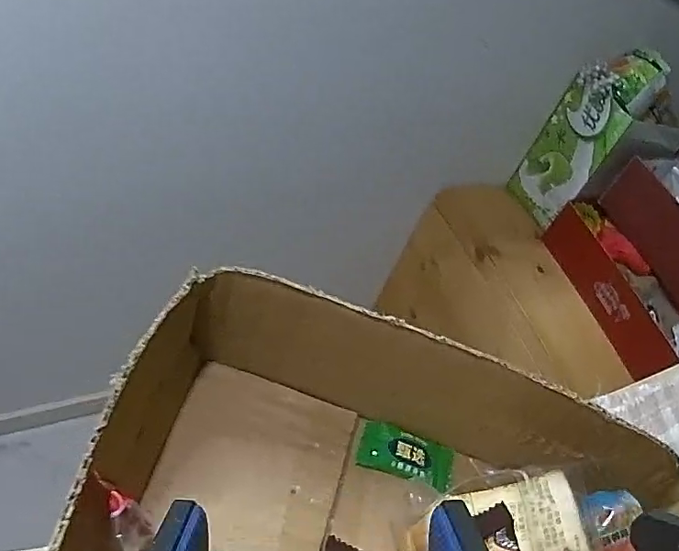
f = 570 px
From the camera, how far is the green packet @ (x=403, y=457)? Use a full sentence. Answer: In this image, the depth of the green packet @ (x=403, y=457) is roughly 25.1 centimeters.
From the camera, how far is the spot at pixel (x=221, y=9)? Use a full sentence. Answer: In this image, the depth of the spot at pixel (x=221, y=9) is roughly 46.7 centimeters.
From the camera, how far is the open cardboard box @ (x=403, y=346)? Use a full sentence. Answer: In this image, the depth of the open cardboard box @ (x=403, y=346) is roughly 23.5 centimeters.
